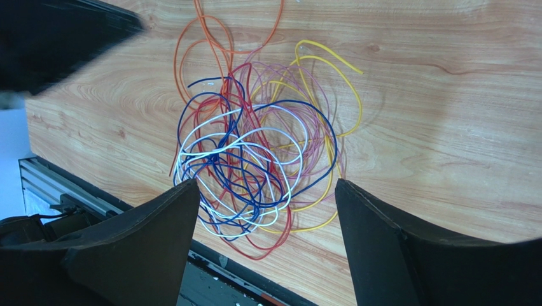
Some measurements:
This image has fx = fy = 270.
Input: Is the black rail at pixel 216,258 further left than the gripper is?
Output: Yes
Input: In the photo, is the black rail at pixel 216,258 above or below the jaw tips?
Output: Below
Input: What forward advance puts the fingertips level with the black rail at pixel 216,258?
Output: 4.6 cm
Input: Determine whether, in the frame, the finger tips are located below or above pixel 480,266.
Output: Above
